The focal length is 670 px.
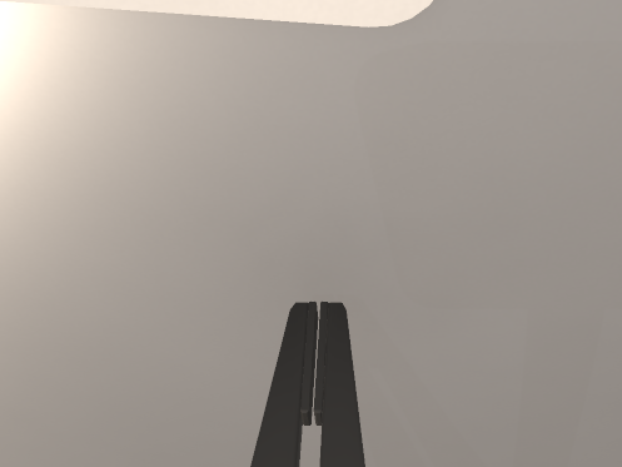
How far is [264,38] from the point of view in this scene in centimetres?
8.8

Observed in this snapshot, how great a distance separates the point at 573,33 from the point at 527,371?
88 mm

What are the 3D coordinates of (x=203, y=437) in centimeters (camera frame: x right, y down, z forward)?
(-2.9, 5.5, 18.6)

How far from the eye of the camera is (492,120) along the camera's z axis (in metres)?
0.095

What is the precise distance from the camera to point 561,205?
10.7cm

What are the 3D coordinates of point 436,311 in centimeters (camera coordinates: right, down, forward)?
(2.5, 1.5, 13.3)

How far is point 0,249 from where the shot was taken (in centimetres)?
12.7

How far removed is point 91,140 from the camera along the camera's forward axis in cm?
10.4

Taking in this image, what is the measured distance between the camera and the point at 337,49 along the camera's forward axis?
0.088m

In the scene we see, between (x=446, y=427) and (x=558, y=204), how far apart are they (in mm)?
87

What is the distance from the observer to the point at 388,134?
9.8 centimetres

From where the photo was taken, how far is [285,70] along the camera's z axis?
0.299 feet

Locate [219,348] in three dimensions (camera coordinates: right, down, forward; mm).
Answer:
(-20, 25, 149)

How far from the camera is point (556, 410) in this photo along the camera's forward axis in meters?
0.162
